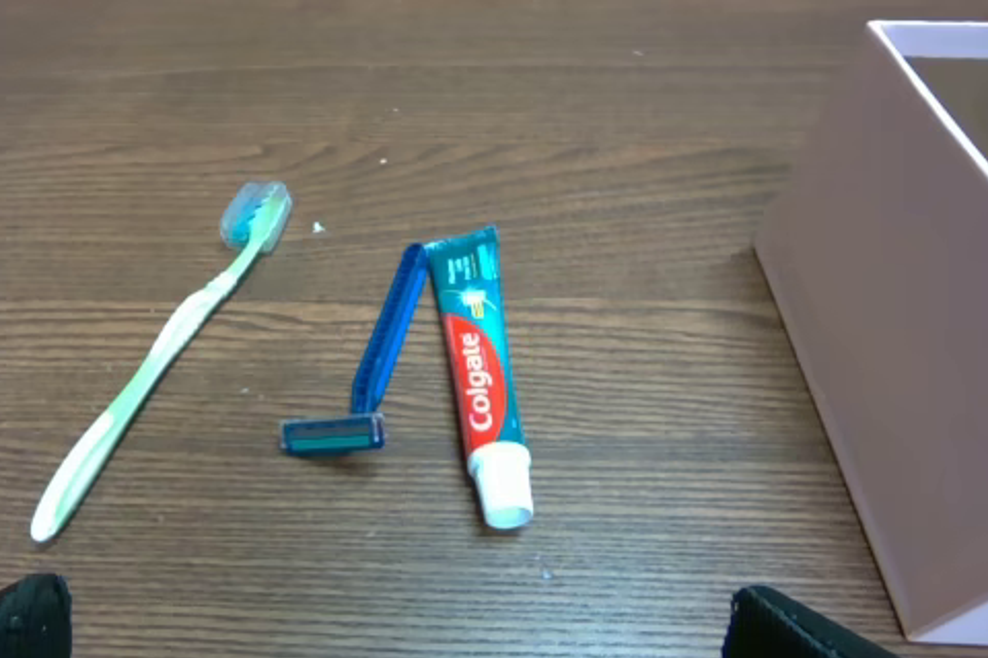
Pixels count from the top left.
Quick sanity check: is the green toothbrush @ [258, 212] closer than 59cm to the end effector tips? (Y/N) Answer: Y.
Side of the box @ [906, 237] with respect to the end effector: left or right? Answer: Confirmed: right.
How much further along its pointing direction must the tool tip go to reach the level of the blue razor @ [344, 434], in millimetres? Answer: Estimated 135mm.
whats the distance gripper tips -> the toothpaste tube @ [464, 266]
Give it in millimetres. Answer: The toothpaste tube @ [464, 266] is 211mm away.
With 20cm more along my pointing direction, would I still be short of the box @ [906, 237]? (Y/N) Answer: N.
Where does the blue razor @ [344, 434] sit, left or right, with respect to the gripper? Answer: left
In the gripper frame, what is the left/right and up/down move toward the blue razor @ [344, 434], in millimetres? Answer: Go 21mm to the left and 53mm down.
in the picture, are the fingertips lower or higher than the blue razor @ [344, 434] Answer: In the picture, the fingertips appear lower than the blue razor @ [344, 434].
